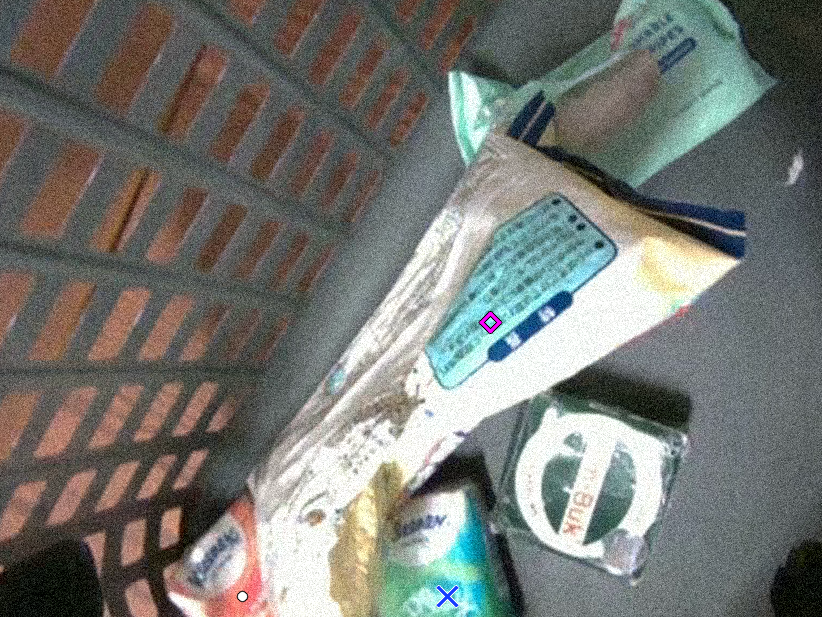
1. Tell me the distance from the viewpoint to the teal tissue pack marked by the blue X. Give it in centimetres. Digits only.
28.1
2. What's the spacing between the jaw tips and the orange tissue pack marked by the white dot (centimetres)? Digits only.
22.6
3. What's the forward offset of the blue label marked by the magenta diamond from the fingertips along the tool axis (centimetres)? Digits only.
10.2
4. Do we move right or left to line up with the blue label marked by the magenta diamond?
right
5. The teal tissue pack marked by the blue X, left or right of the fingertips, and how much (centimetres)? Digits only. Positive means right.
0.8
